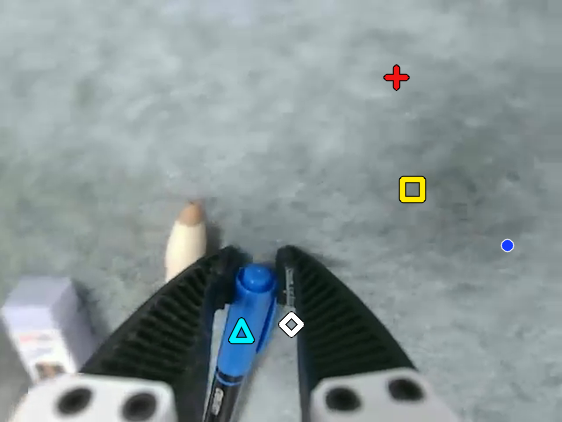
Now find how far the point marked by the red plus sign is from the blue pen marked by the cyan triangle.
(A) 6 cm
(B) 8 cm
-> (B)
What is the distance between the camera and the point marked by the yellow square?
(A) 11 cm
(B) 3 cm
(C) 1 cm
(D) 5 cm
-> (A)
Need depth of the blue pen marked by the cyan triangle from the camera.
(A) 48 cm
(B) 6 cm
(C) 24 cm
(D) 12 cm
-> (D)
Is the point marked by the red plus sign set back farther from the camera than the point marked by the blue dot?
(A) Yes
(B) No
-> (B)
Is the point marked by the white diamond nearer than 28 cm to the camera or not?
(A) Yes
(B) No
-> (A)
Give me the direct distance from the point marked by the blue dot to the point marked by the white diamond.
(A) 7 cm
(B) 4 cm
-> (A)
